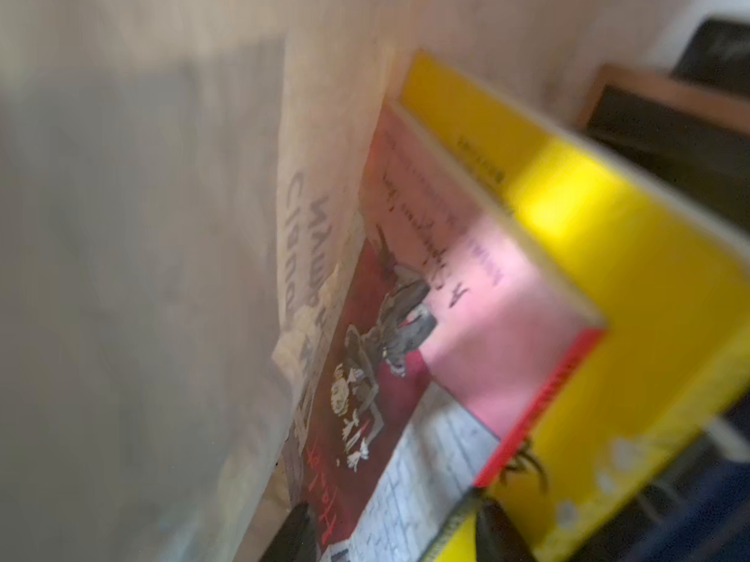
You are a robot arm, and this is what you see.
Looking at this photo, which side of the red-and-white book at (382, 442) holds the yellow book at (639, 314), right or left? Right.
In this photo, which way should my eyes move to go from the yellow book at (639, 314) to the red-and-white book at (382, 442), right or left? Left.
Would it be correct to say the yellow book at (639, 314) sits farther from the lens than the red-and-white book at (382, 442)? No.
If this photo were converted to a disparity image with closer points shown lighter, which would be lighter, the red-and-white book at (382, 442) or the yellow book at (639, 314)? The yellow book.
